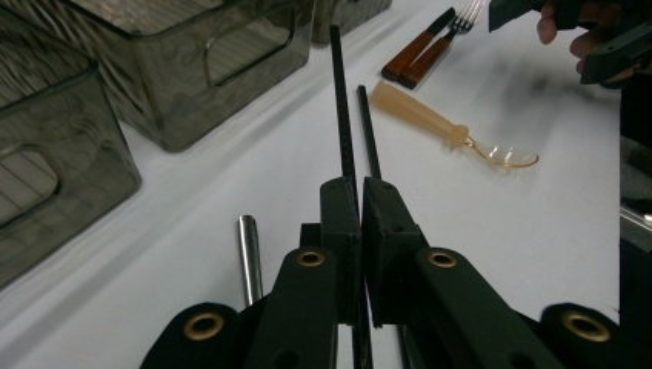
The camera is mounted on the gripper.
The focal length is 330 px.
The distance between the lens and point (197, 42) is 172 mm.
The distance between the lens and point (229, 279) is 167 mm.
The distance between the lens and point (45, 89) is 120 mm.
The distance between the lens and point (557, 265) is 202 mm.
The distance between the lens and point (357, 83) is 284 mm.
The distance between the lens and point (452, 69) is 321 mm.
